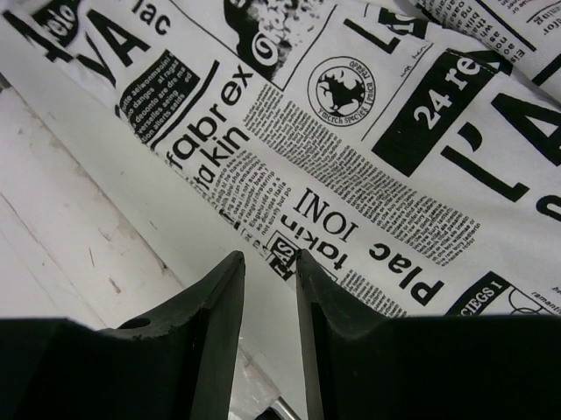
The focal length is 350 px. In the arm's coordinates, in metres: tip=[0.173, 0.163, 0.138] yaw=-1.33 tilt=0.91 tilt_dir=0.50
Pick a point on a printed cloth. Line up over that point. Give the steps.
Printed cloth: pixel (351, 157)
Going straight down, the gripper lands at: (323, 238)
Offset right in the image ≈ 0.021 m
Offset up in the image ≈ 0.057 m
Image right, in the arm's axes = (cos(yaw), sin(yaw)) = (cos(-1.33), sin(-1.33)) = (0.238, -0.971)
Image up, in the arm's axes = (-sin(yaw), cos(yaw)) = (0.971, 0.238)
Move = offset right × image right + offset up × image up = 0.021 × (0.238, -0.971) + 0.057 × (0.971, 0.238) = (0.060, -0.007) m
Target = tip + move = (0.173, 0.163) + (0.060, -0.007) = (0.233, 0.156) m
Length of the move = √(0.060² + (-0.007)²) = 0.060 m
Lined up to begin with (within 0.02 m)? 0.060 ≥ 0.02, so no
